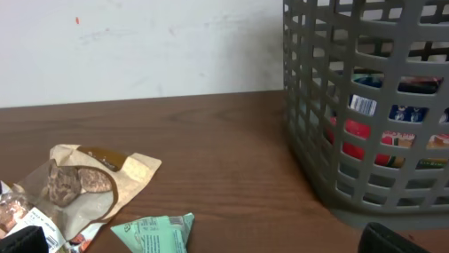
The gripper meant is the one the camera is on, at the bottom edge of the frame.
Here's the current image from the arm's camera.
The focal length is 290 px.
Q1. Is the gripper going to be short of the teal packet at column 154, row 235 even after moving 21cm in the direction it points?
A: Yes
B: No
A1. B

Q2. Check: the teal packet at column 154, row 235 lies to the left of the end effector?
A: Yes
B: No
A2. A

